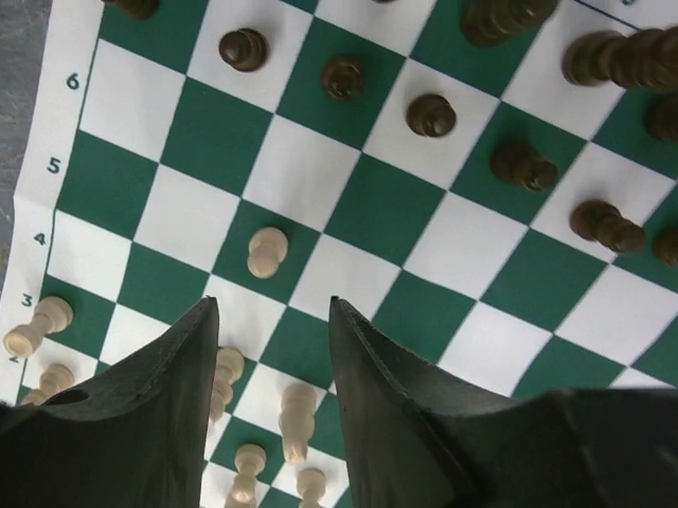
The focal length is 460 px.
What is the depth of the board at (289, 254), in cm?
19.9
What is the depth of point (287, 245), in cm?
19.4
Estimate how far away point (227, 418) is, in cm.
23.8
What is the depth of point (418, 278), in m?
0.195
